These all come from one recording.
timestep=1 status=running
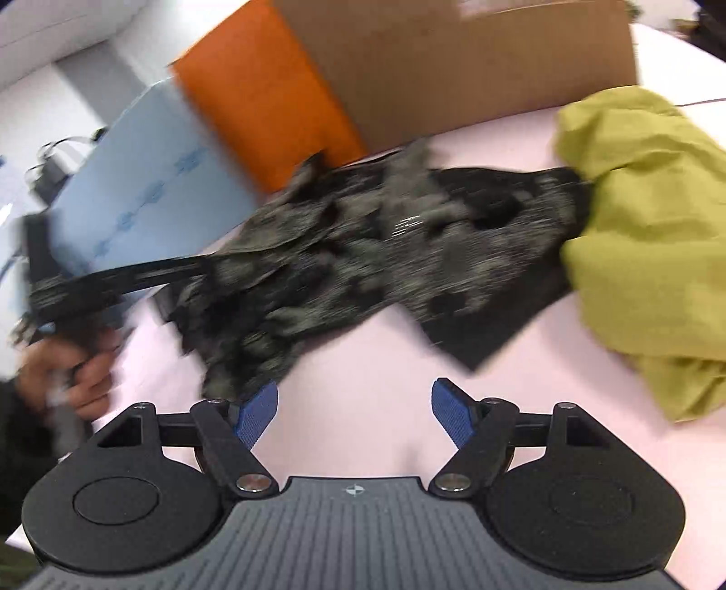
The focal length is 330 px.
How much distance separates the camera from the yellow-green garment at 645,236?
About 13.4cm from the camera.
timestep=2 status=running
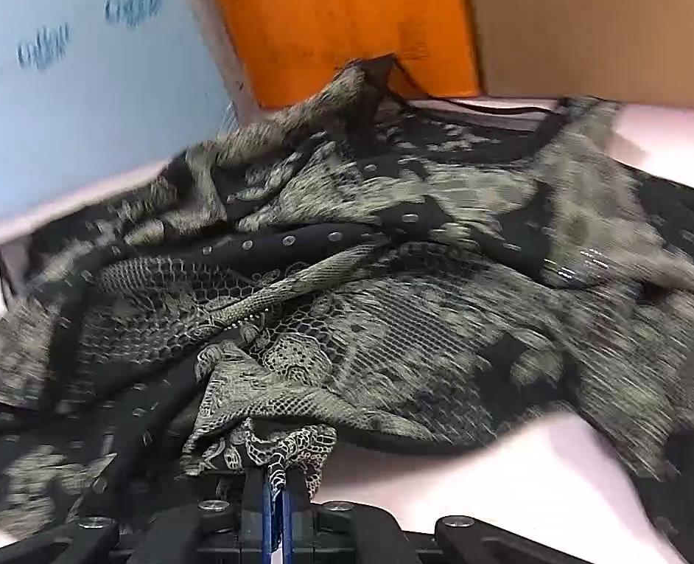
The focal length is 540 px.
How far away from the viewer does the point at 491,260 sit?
Around 23.8cm.
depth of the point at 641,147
32.3cm or so.
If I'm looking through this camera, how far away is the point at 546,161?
Depth: 28.9cm.
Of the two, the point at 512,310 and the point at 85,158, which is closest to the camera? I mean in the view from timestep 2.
It's the point at 512,310.
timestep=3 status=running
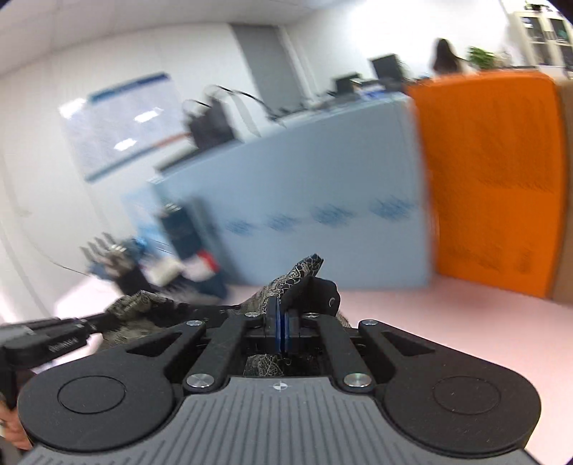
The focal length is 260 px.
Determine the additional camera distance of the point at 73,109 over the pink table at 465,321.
The point at 73,109 is 141.1cm farther back.
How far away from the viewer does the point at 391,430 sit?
The depth is 4.0cm.
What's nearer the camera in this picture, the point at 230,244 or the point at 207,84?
Going with the point at 230,244.
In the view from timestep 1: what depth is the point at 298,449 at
21.9cm.
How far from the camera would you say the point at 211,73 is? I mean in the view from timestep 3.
That's 256.3cm.
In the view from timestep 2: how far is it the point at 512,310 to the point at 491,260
~2.6cm
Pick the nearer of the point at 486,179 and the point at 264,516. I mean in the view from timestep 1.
the point at 264,516
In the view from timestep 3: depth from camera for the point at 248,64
About 283.2cm.
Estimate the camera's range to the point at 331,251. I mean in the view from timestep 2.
Its depth is about 24.6cm.
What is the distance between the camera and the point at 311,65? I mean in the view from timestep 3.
Looks like 331.3cm.
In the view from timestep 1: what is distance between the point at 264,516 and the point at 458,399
About 7.7cm, straight-line.
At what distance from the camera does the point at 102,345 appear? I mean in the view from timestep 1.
About 20.2cm from the camera.
